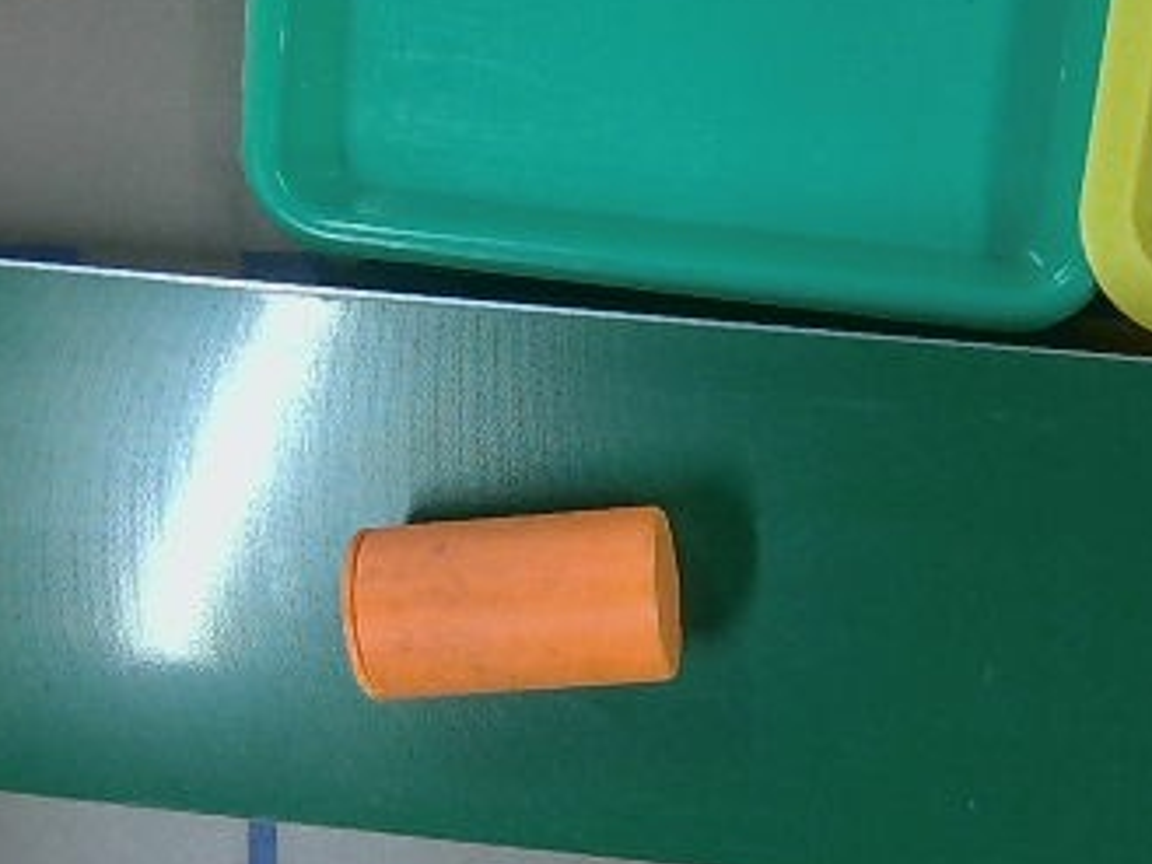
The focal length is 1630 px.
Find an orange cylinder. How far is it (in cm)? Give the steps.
Position in the image: (551, 596)
Opposite edges: (344, 616), (676, 592)
Apparent span = √((676 - 344)² + (616 - 592)²) = 333 px
Actual span ≈ 8.6 cm
Distance from the camera = focal length · actual span / apparent span = 1630 · 8.6 / 333 = 42.1 cm
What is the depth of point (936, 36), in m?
0.471
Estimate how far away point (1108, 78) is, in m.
0.444
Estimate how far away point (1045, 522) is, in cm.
42.8
